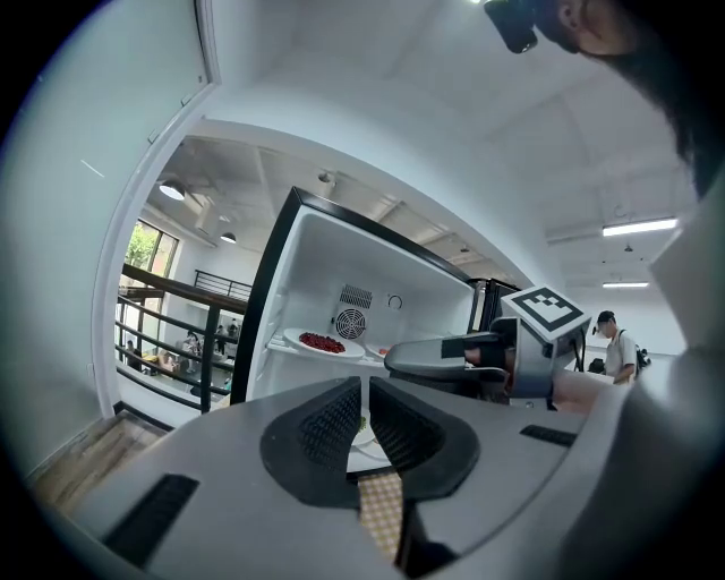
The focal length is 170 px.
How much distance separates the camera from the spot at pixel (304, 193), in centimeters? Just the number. 20.7
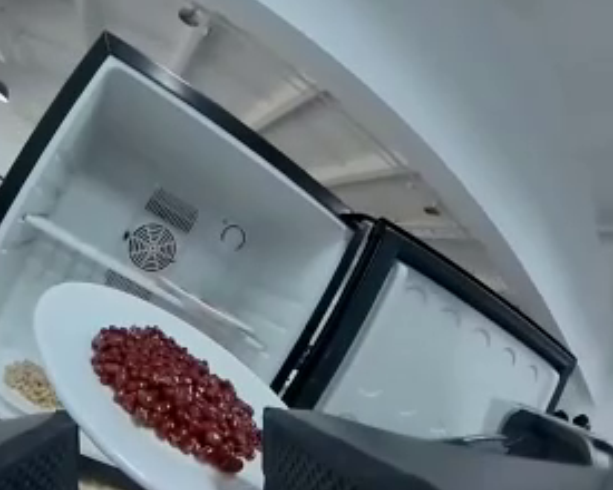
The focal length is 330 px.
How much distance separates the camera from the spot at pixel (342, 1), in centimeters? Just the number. 147.9
